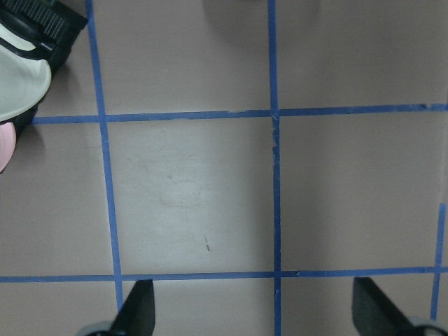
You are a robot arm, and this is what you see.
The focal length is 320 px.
Query: What distance along the pointing axis separates the jaws from the plate at column 10, row 139, in m? Digits only.
Result: 0.262
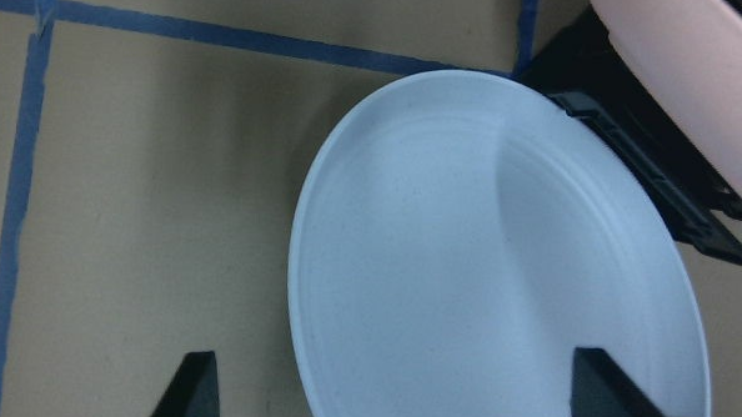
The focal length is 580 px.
Query: What distance along the pointing axis separates the jaws from the plate at column 474, row 237, in m? Digits only.
Result: 0.108
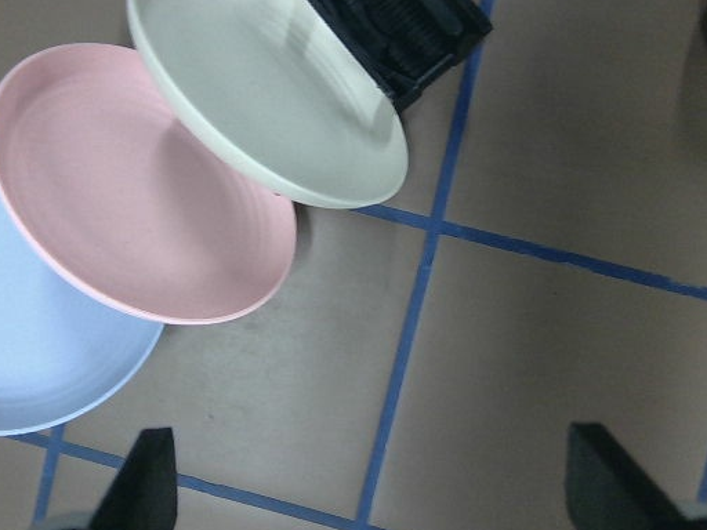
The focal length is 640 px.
Query: What distance along the pointing axis separates the jaws from the plate at column 240, row 55, in m? Digits only.
Result: 0.265
